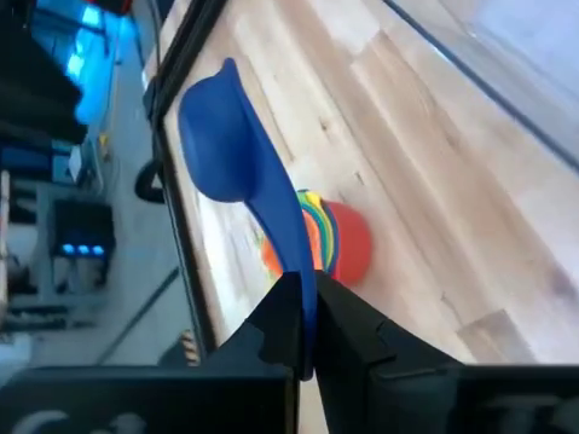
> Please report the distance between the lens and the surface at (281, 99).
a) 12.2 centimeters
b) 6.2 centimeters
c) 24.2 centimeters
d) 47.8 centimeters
d)
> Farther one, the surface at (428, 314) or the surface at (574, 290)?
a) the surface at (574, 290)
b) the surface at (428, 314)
b)
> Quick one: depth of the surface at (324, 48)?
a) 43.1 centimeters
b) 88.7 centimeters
a)
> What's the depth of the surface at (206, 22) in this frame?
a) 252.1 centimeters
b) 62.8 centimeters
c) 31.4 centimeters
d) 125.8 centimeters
b)
